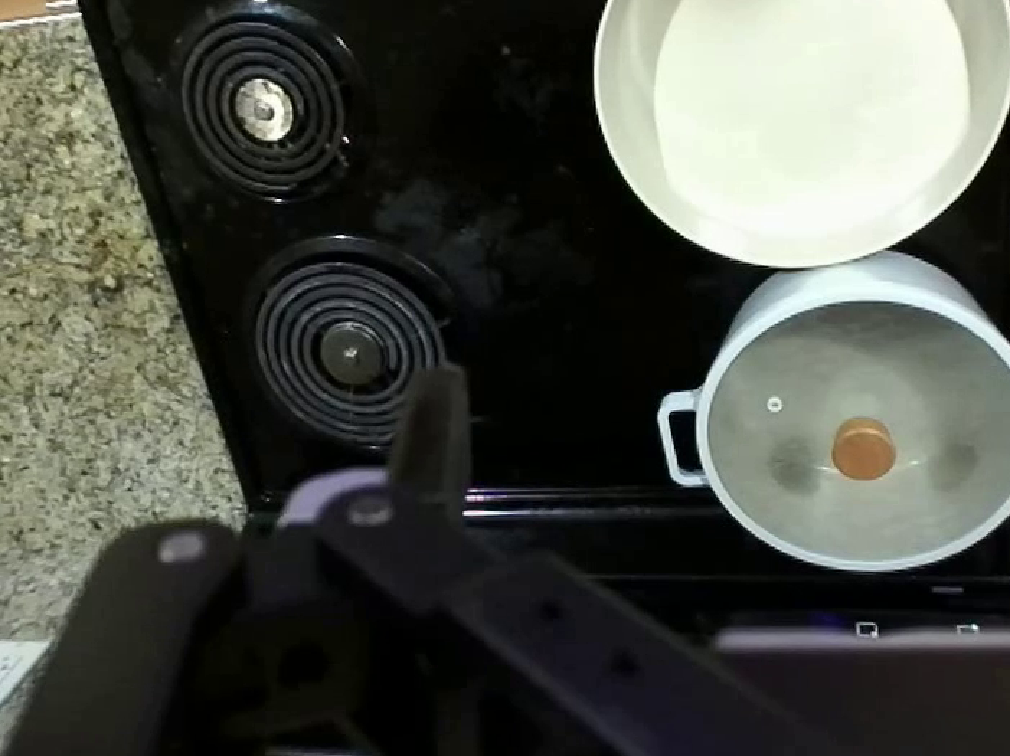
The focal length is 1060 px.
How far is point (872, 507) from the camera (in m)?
0.838
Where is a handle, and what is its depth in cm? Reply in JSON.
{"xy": [685, 399], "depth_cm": 82.0}
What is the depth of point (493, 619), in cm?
9.0
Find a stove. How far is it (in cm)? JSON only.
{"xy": [402, 223], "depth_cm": 92.0}
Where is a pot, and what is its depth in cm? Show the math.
Pixel: (863, 406)
Opposite edges: (735, 321), (1005, 521)
Apparent size = sqrt((1005 - 735)^2 + (521 - 321)^2) = 336 px
True size: about 26.0 cm
Distance = focal length * true size / apparent size = 1060 * 26.0 / 336 = 82.0 cm
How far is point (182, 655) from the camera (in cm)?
9.2
